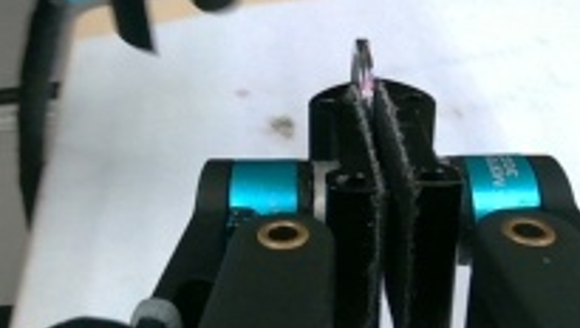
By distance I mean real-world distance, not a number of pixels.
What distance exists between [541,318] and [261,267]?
2.8cm

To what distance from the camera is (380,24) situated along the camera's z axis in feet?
1.75

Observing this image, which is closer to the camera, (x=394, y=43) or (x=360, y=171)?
(x=360, y=171)

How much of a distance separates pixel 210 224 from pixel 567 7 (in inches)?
20.78

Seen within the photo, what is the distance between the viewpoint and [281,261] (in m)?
0.07

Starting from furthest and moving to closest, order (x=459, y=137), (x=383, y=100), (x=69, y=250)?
(x=459, y=137) → (x=69, y=250) → (x=383, y=100)

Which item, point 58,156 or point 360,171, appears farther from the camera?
point 58,156

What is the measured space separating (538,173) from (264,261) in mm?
42

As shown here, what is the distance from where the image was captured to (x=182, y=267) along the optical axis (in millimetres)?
79

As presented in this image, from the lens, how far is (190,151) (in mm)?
441

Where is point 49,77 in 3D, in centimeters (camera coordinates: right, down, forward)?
(-18.2, -6.6, 46.7)

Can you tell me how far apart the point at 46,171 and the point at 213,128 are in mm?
122

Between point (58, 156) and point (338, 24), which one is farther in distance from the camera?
point (338, 24)

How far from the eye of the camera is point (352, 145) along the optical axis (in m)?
0.09

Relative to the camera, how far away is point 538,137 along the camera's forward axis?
0.42 metres

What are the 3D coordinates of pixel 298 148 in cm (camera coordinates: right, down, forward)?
(0.6, -1.2, 43.3)

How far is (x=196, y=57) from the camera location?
52.6 cm

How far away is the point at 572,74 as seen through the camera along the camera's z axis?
460 millimetres

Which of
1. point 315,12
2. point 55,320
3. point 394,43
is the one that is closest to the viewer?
point 55,320

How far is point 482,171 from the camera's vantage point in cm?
8.5

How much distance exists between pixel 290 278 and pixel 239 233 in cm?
1.1

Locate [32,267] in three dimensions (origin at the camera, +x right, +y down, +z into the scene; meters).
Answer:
(-0.156, 0.062, 0.382)

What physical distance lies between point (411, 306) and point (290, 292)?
30 mm
